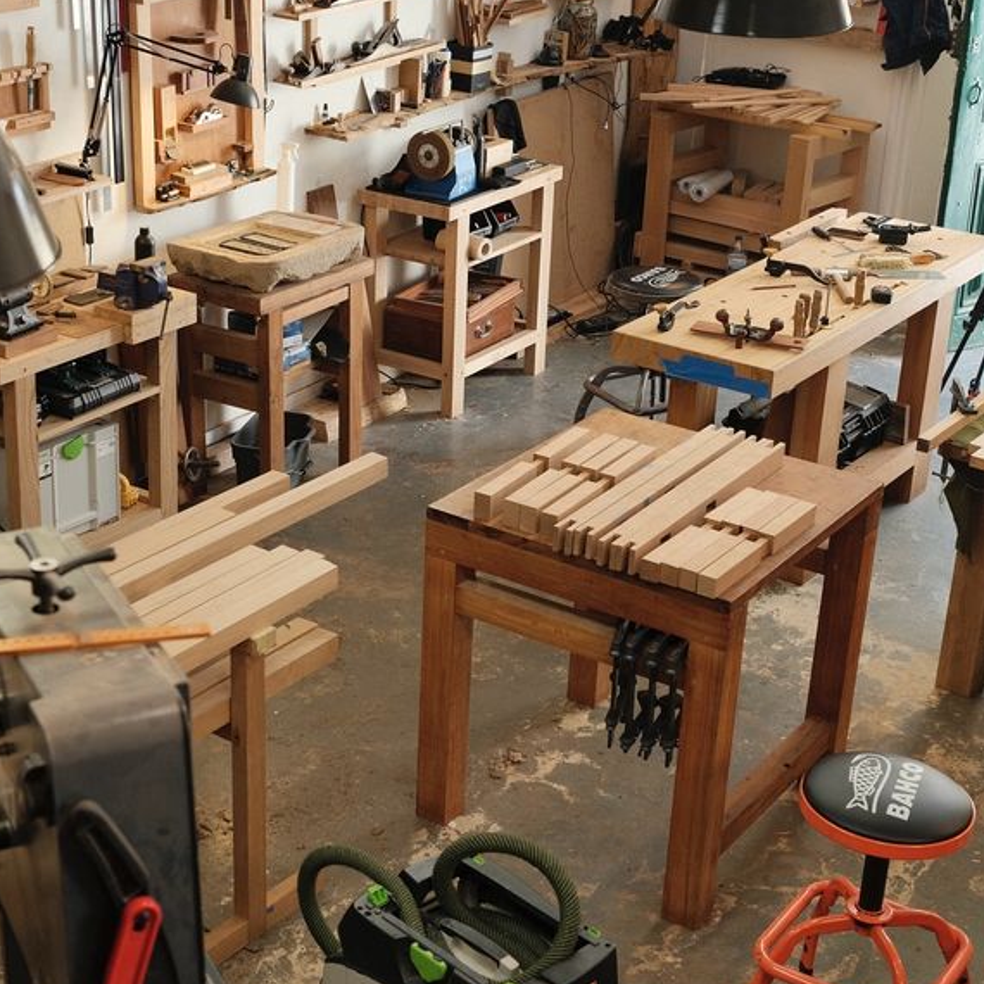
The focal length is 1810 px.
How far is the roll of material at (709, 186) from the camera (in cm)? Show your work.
Endpoints: (679, 195), (734, 176)
Actual span ≈ 29.0 cm
Apparent span = √((734 − 679)² + (195 − 176)²) = 58 px
Depth = focal length × actual span ÷ apparent span = 1810 × 29.0 ÷ 58 = 905.0 cm
